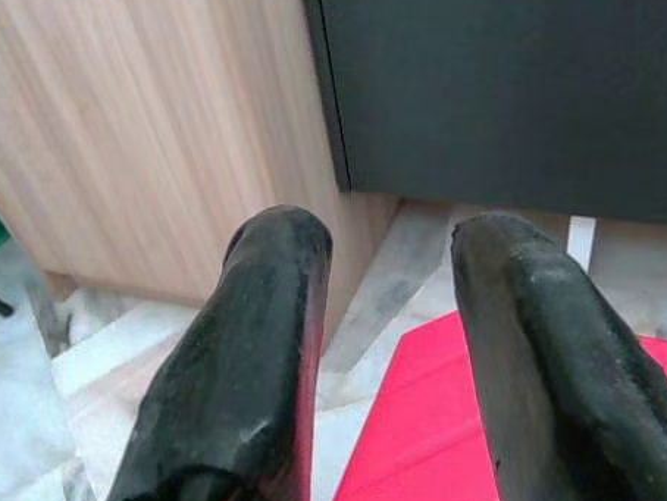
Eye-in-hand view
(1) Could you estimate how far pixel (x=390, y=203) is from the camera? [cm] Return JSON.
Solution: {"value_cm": 113.7}
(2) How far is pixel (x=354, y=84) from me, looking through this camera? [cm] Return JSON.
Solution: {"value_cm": 80.3}
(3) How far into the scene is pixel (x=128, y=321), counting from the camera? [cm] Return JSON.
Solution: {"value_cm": 110.6}
